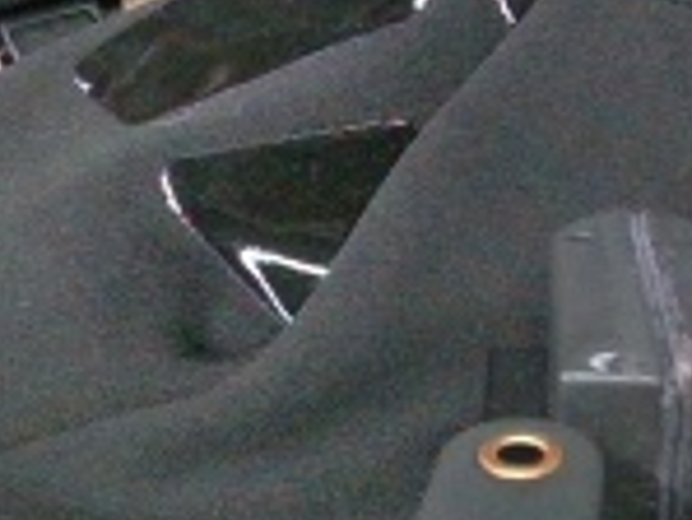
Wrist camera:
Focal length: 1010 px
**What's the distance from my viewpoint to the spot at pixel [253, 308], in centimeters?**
10.7 cm

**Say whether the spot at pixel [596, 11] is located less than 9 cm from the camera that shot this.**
no

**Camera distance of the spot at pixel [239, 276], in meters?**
0.108 m

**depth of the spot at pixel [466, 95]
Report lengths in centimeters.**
10.6 cm

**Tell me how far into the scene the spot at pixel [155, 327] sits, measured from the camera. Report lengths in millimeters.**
106 mm

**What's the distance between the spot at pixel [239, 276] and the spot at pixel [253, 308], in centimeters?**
0.4 cm

